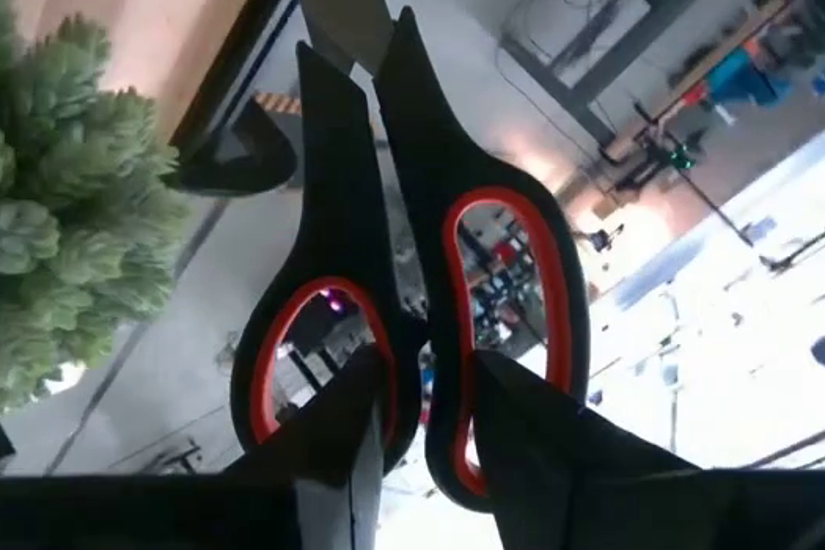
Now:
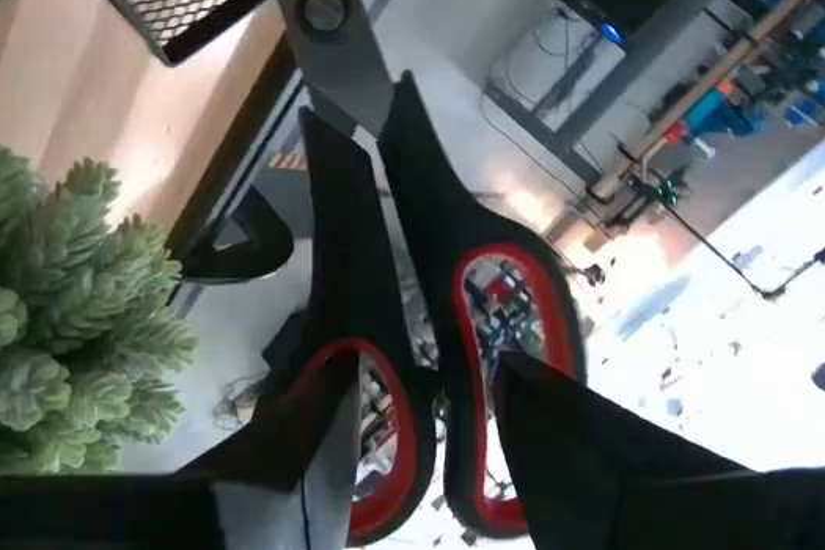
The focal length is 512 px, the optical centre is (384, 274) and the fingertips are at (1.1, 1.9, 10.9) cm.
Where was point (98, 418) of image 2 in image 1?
[89, 276]
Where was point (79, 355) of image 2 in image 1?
[70, 214]
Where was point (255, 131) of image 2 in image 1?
[253, 38]
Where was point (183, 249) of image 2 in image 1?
[182, 152]
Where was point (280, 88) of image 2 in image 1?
out of view
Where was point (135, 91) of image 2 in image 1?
out of view
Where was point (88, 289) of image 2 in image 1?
[79, 143]
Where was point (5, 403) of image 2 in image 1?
out of view
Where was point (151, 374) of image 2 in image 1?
[144, 246]
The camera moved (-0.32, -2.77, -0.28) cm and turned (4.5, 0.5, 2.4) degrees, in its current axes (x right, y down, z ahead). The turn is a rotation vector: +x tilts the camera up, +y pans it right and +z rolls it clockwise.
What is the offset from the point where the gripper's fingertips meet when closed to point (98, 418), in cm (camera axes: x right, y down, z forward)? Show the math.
Same point in image 1: (89, 276)
Lens distortion: small
Without the rotation = (89, 276) rotated by (-4.5, -0.5, -2.4) degrees = (83, 329)
Disparity in y = 329 − 418 = -89 px
Pixels from centre = 329 − 274 = 55 px
Depth = (focal length × move down − pixels from centre × move ahead) / disparity = (512 × (-2.77) − 55 × (-0.28)) / (-89) = (-1418.24 − (-15.4)) / (-89) = -1402.84 / (-89) = 15.8 cm
Right of the camera ≈ -9.0 cm
Down from the camera ≈ 4.5 cm
Offset = (right, down, depth) − fingertips = (-9.0, 4.5, 15.8) − (1.1, 1.9, 10.9) = (-10.1, 2.6, 4.9) cm
Would closing now pinch that exact spot? no
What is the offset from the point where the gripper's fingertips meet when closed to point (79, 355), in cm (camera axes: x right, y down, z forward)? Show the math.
Same point in image 1: (70, 214)
Lens distortion: small
Without the rotation = (70, 214) rotated by (-4.5, -0.5, -2.4) degrees = (64, 268)
Disparity in y = 268 − 355 = -87 px
Pixels from centre = 268 − 274 = -6 px
Depth = (focal length × move down − pixels from centre × move ahead) / disparity = (512 × (-2.77) − (-6) × (-0.28)) / (-87) = (-1418.24 − 1.68) / (-87) = -1419.92 / (-87) = 16.3 cm
Right of the camera ≈ -9.9 cm
Down from the camera ≈ 2.6 cm
Offset = (right, down, depth) − fingertips = (-9.9, 2.6, 16.3) − (1.1, 1.9, 10.9) = (-11.0, 0.7, 5.4) cm
Would closing now pinch that exact spot? no
